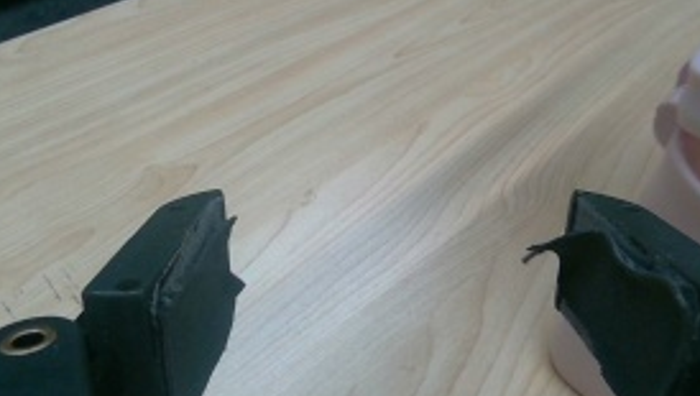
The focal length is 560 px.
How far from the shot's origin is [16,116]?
341 mm

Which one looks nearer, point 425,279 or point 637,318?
point 637,318

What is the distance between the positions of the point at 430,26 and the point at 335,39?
7.8 cm

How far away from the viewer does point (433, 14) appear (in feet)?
1.488

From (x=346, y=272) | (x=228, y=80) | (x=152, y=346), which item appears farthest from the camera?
(x=228, y=80)

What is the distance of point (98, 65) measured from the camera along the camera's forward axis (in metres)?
0.380

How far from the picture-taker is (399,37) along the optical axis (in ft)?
1.405

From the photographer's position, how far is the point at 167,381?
7.5cm

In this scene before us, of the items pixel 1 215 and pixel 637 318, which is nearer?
pixel 637 318

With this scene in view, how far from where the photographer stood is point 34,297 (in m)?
0.259

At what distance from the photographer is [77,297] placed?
0.855 feet

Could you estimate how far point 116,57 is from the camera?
387 millimetres

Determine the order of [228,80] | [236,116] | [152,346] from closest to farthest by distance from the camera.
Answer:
1. [152,346]
2. [236,116]
3. [228,80]

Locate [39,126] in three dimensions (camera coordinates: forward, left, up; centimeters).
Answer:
(33.7, 18.6, 4.3)

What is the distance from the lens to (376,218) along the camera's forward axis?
307 mm

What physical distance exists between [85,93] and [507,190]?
0.271m

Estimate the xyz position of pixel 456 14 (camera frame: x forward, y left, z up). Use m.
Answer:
(0.456, -0.085, 0.147)

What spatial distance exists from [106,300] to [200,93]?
0.315 meters

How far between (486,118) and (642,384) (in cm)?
30.7

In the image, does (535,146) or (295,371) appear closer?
(295,371)

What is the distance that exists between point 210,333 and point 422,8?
414mm

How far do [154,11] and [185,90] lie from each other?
0.100 meters

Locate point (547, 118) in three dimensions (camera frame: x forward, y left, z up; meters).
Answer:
(0.376, -0.133, 0.053)
